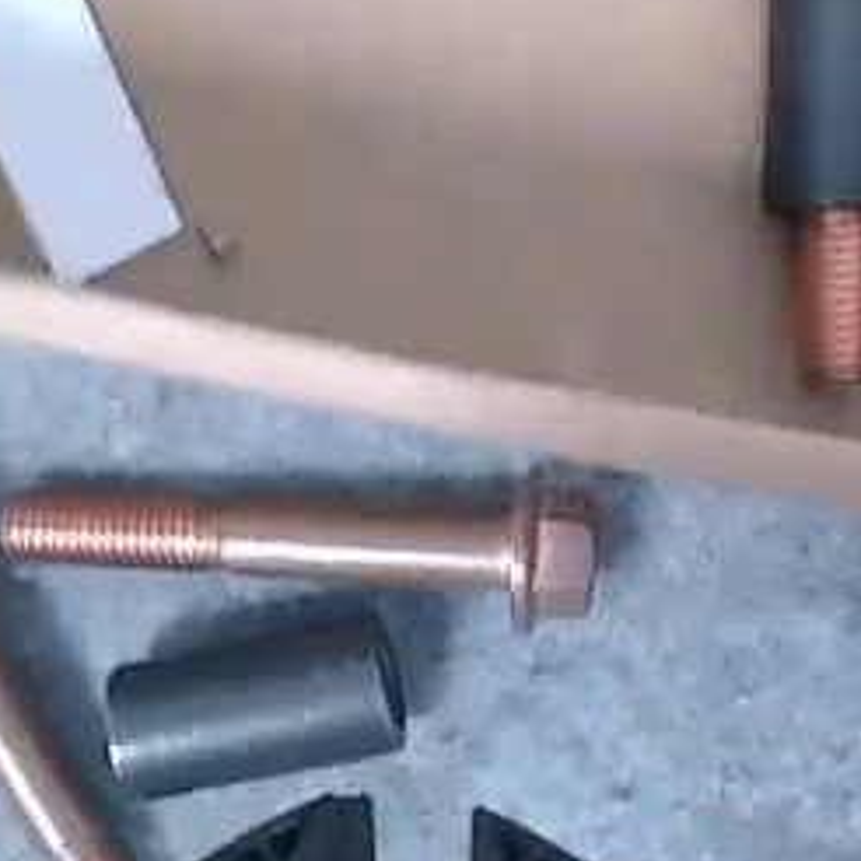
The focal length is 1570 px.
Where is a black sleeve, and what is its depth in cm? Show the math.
Pixel: (257, 708)
Opposite edges: (105, 729), (398, 675)
Apparent span = √((398 - 105)² + (729 - 675)²) = 298 px
Actual span ≈ 3.6 cm
Depth = focal length × actual span / apparent span = 1570 × 3.6 / 298 = 19.0 cm
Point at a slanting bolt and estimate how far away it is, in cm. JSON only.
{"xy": [1, 736], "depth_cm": 19.6}
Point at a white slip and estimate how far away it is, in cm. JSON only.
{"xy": [36, 64], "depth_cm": 19.4}
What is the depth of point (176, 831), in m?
0.207
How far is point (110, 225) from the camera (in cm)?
19.6
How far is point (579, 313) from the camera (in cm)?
19.6
